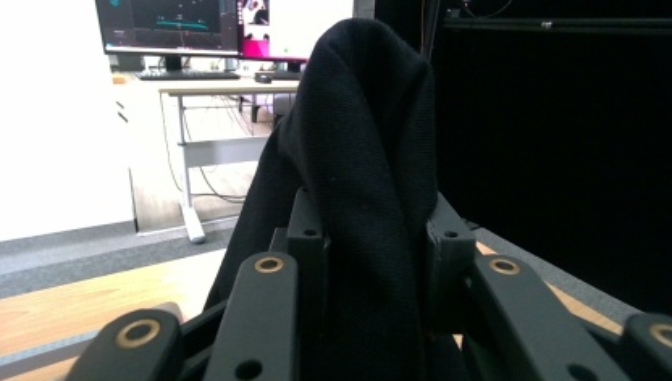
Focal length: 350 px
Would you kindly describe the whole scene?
A dark gripper is holding up a piece of black fabric above a light wooden surface. Behind it is a desk with a white metal leg, with monitors and a keyboard on top. The right side of the background is mostly black, while the left side is bright white.

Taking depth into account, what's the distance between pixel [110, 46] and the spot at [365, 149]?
1.861 m

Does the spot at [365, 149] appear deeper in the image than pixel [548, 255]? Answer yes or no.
no

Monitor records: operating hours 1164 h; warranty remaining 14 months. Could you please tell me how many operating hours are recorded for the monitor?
1164 h

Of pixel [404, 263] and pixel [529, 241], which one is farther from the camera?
pixel [529, 241]

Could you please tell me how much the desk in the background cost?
I'm sorry, but the photo can't show what the desk cost.

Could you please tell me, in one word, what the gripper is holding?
Fabric

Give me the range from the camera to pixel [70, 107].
1.503 m

